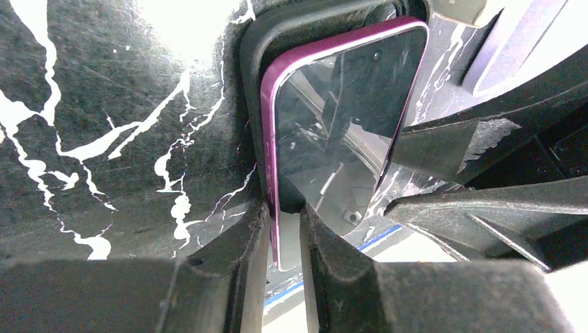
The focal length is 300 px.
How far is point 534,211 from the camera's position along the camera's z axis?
0.130m

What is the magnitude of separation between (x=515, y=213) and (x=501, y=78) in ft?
0.503

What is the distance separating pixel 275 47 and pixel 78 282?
0.079 metres

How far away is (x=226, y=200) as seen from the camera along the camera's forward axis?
14.2 cm

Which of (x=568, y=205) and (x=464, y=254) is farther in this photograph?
(x=464, y=254)

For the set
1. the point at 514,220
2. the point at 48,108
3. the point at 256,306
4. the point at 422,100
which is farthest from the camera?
the point at 422,100

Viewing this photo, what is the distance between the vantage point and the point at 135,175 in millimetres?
103

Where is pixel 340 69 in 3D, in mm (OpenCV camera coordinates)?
(17, -33, 100)

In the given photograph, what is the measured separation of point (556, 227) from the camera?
13.8 centimetres

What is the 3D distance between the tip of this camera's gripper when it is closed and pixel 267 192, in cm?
2.1

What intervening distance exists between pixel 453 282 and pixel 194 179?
0.105 metres

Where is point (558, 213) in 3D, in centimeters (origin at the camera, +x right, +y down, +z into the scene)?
(11.9, 1.9, 13.1)

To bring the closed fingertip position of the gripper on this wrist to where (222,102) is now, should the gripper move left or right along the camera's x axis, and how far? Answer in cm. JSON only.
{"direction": "left", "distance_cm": 2.1}

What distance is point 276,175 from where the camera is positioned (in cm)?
11.9

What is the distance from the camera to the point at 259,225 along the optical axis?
0.109m

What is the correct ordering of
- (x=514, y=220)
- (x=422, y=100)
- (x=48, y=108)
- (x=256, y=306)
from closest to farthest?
1. (x=48, y=108)
2. (x=256, y=306)
3. (x=514, y=220)
4. (x=422, y=100)

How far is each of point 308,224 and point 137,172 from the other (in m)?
0.063

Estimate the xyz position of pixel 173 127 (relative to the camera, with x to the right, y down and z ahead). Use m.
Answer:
(-0.039, -0.014, 0.100)

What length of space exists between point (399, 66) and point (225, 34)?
0.067 m

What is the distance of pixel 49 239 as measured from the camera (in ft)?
0.322

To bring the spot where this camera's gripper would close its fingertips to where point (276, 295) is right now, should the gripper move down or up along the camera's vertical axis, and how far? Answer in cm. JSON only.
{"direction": "down", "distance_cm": 9.9}

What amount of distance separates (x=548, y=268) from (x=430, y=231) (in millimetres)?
54

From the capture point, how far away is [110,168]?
0.314 feet

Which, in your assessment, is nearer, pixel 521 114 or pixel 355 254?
pixel 355 254

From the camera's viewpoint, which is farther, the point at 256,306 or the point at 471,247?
the point at 471,247

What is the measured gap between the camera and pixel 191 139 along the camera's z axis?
0.353 ft

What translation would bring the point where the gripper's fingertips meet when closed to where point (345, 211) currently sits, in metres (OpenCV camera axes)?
(0.037, 0.008, 0.032)
